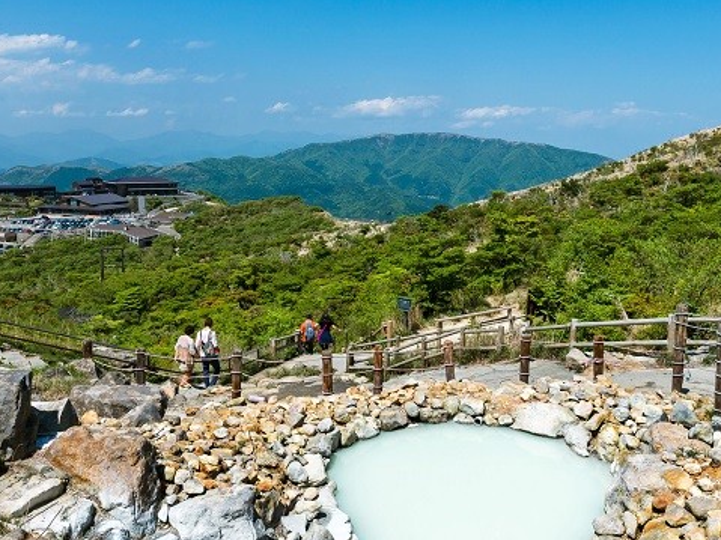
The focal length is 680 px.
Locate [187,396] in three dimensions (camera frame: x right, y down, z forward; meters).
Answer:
(-2.88, 2.16, 11.99)

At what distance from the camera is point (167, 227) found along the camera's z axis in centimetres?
7706

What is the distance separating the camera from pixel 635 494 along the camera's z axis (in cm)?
641

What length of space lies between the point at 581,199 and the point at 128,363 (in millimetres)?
28356

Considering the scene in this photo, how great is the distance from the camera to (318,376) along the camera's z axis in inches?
522

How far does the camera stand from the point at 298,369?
47.0ft

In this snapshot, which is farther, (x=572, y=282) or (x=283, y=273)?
(x=283, y=273)

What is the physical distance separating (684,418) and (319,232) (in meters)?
46.6

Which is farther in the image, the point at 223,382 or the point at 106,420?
the point at 223,382

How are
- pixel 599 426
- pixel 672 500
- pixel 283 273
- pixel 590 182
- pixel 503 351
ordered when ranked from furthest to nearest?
pixel 590 182
pixel 283 273
pixel 503 351
pixel 599 426
pixel 672 500

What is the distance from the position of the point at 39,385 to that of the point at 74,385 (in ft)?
1.54

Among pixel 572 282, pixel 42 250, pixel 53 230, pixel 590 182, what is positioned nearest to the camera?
pixel 572 282

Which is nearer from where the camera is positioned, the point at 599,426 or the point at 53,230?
the point at 599,426

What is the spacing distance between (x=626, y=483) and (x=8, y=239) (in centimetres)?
7714

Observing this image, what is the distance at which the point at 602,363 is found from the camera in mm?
10367

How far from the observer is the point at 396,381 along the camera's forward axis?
39.1 feet

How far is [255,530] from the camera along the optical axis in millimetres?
6906

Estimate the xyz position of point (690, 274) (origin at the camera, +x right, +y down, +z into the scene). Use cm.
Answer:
(837, 9, 1648)

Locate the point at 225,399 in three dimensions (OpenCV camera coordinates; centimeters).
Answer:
(-218, 214, 1153)

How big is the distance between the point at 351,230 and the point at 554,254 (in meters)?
31.2

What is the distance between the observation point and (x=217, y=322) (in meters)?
22.5

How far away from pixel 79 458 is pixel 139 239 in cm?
6149

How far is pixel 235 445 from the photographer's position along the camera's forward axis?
9013 mm
